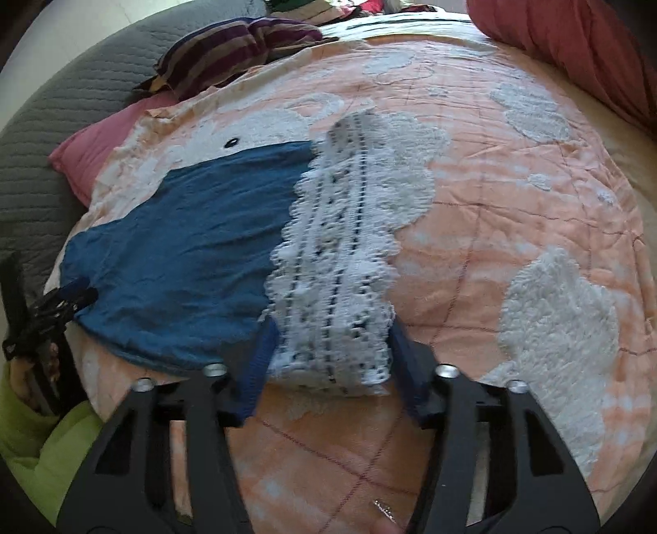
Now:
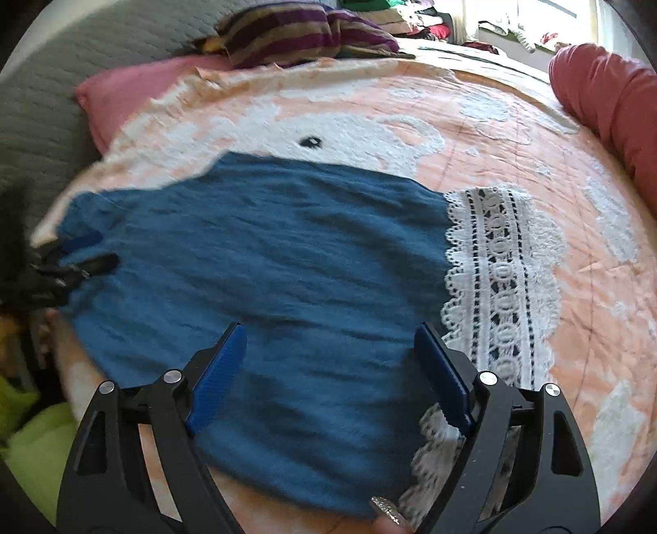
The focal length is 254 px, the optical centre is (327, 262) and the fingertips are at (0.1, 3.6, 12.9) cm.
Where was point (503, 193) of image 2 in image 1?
[350, 115]
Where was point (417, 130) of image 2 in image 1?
[319, 102]
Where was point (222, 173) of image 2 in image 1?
[170, 186]
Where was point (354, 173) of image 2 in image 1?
[251, 151]
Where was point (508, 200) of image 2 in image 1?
[351, 118]
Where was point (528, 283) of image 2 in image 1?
[366, 167]
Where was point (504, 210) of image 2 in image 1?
[349, 126]
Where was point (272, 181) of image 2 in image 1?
[195, 178]
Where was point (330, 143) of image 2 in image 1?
[244, 138]
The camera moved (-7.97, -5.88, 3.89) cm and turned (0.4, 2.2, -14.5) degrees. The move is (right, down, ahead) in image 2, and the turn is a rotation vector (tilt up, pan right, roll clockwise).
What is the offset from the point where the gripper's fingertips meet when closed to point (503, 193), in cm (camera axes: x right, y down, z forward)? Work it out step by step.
Same point in image 1: (350, 115)
Lens distortion: too large to triangulate
Depth by eye ≈ 14.2 cm
Right of the camera ≈ 12.4 cm
Down from the camera ≈ -4.8 cm
Offset = (right, down, depth) - fingertips = (12.4, -4.8, 14.2) - (0.1, 3.6, 12.9) = (12.3, -8.4, 1.3) cm
Between the fingers? no
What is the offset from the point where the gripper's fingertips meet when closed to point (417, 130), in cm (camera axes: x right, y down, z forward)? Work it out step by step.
Same point in image 1: (319, 102)
Lens distortion: too large to triangulate
Depth by eye ≈ 26.7 cm
Right of the camera ≈ 11.1 cm
Down from the camera ≈ -16.3 cm
Offset = (right, down, depth) - fingertips = (11.1, -16.3, 26.7) - (0.1, 3.6, 12.9) = (11.0, -19.9, 13.8) cm
Between the fingers? no
